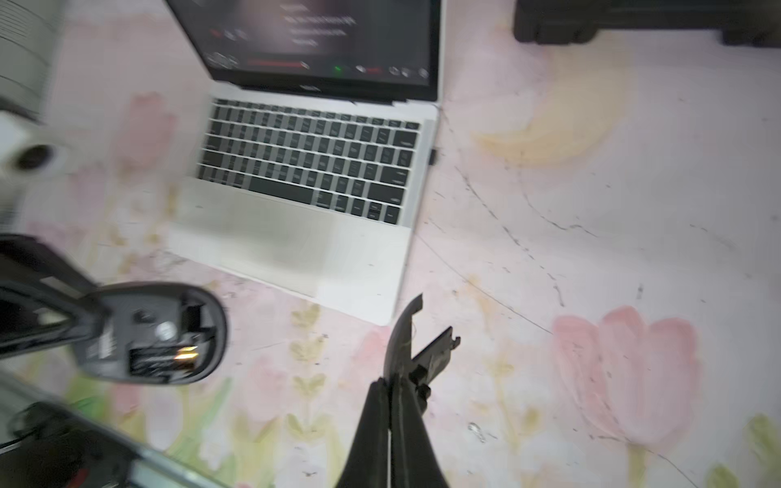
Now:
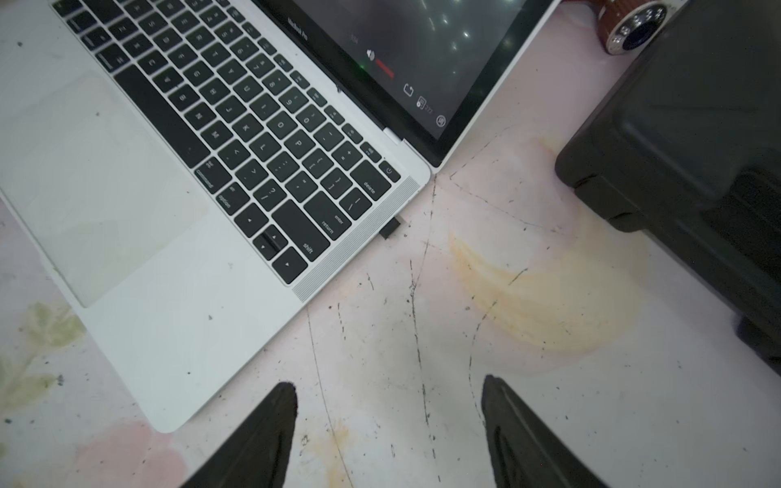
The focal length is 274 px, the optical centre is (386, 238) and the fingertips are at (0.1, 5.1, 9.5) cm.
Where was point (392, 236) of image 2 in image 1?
[436, 161]
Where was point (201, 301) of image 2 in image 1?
[361, 260]
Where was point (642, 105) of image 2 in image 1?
out of view
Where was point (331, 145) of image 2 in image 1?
[370, 137]
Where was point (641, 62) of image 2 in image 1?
out of view
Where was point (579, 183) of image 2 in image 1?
[536, 35]
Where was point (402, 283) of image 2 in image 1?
[458, 182]
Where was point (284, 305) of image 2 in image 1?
[402, 236]
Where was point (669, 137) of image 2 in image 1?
out of view
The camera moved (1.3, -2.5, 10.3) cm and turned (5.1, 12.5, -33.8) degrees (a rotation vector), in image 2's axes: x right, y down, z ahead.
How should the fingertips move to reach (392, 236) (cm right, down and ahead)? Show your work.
Same point in image 1: (436, 161)
Lens distortion: small, but non-square pixels can throw off triangulation
Depth by eye: about 18.8 cm
Right of the camera = (x - centre x) * depth / focal length = (392 - 386) * 18.8 / 274 = 0.4 cm
Down from the camera = (y - centre y) * depth / focal length = (236 - 238) * 18.8 / 274 = -0.1 cm
From the fingertips = (right, down, depth) - fingertips = (0.4, -0.1, 18.8) - (0.1, 5.1, 9.5) = (0.3, -5.2, 9.3) cm
Between the fingers? no
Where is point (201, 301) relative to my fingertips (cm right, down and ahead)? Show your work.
Same point in image 1: (361, 260)
Lens distortion: small
Corrected for the turn = (361, 260) rotated by (-5.1, -12.5, 33.8) degrees = (286, 249)
Shift in x = 286 - 201 = 85 px
Pixels from centre = 286 - 386 = -100 px
Depth = (focal length * move right - pixels from centre * move ahead) / shift = (274 * 1.3 - (-100) * 10.3) / 85 = (356.2 - (-1030)) / 85 = 1386.2 / 85 = 16.3 cm
Right of the camera: about -11.0 cm
Down from the camera: about 3.5 cm
From the fingertips = (right, down, depth) - fingertips = (-11.0, 3.5, 16.3) - (0.1, 5.1, 9.5) = (-11.1, -1.6, 6.8) cm
Between the fingers? no
